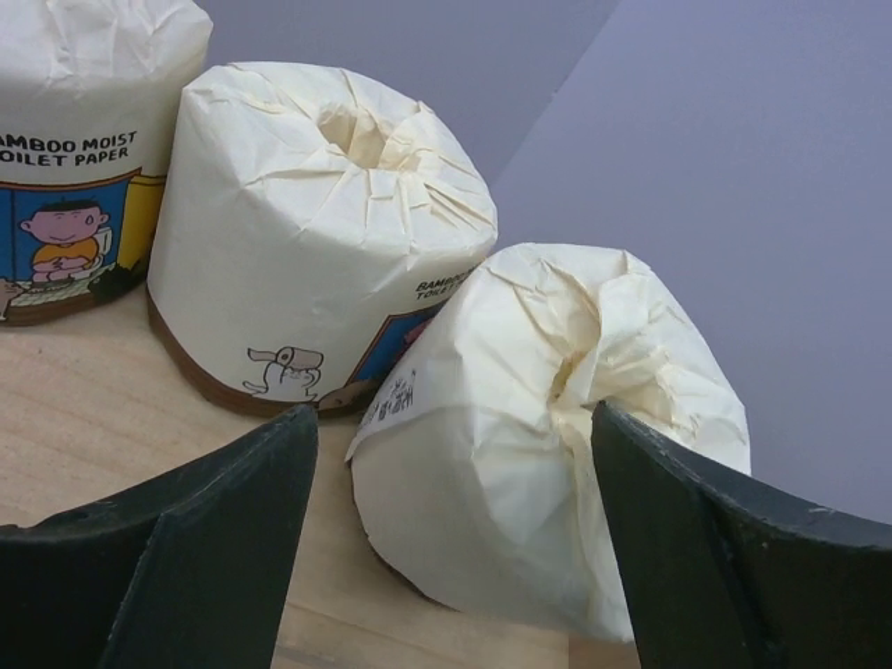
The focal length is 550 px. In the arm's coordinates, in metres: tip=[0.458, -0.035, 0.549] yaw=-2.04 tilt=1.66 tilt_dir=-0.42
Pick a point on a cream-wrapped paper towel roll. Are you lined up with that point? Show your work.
Cream-wrapped paper towel roll: pixel (326, 212)
Going straight down, the gripper lands at: (436, 426)
Offset right in the image: about -0.048 m
Offset up in the image: about 0.055 m
Image right, in the arm's axes = (cos(yaw), sin(yaw)) = (cos(-2.04), sin(-2.04)) = (-0.452, -0.892)
Image up, in the arm's axes = (-sin(yaw), cos(yaw)) = (0.892, -0.452)
Move = offset right * image right + offset up * image up = -0.048 * (-0.452, -0.892) + 0.055 * (0.892, -0.452) = (0.071, 0.018) m
New position = tip + move = (0.458, -0.035) + (0.071, 0.018) = (0.529, -0.017) m
Distance to move = sqrt(0.071^2 + 0.018^2) = 0.073 m
Lined up (within 0.02 m)? 0.073 >= 0.02, so no
